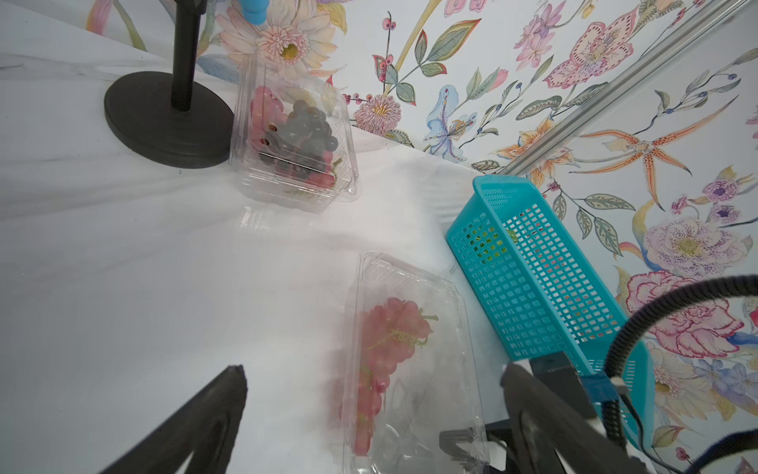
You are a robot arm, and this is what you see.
In the wrist cam view, is the black stand at (172, 124) up or down from where the gripper points, and by how much? In centimetres, please. No need to be exact.
up by 6 cm

Relative to the gripper, is the black stand at (172, 124) on the left?
yes

What is the remaining forward travel for the fingers to reach the container at (391, 351)? In centimetres, please. No need to be exact.
12 cm

